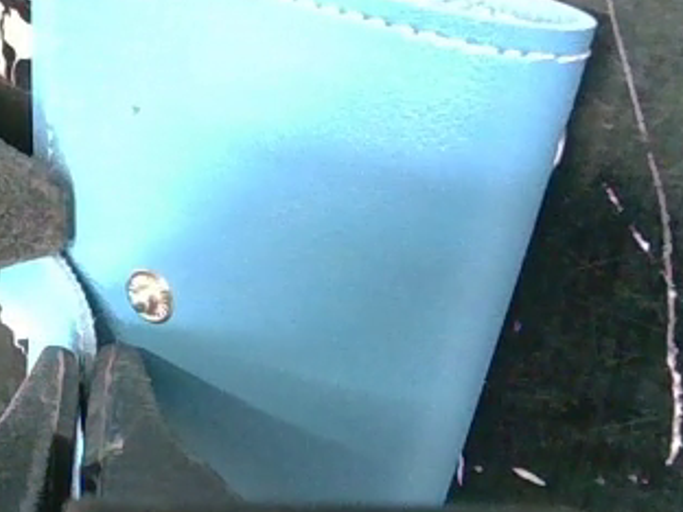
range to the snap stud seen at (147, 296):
13.9 centimetres
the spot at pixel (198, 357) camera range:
13.8 centimetres
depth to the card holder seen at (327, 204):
12.0 centimetres
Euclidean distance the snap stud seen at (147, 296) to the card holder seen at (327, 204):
3.5 centimetres
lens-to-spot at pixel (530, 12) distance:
11.5 centimetres
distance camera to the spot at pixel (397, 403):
12.8 centimetres
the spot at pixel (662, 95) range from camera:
11.9 centimetres
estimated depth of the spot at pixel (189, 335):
13.8 centimetres
